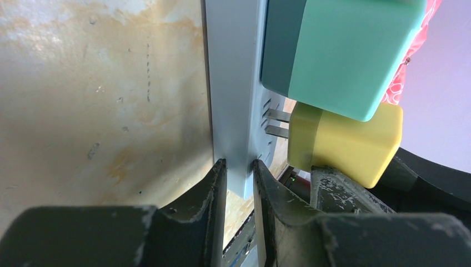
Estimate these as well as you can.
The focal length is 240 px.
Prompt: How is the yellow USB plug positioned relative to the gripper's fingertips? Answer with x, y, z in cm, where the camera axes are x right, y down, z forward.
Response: (4.3, -1.6, -4.6)

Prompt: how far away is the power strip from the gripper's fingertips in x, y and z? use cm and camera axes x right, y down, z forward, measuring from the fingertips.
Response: (0.2, -3.5, -3.8)

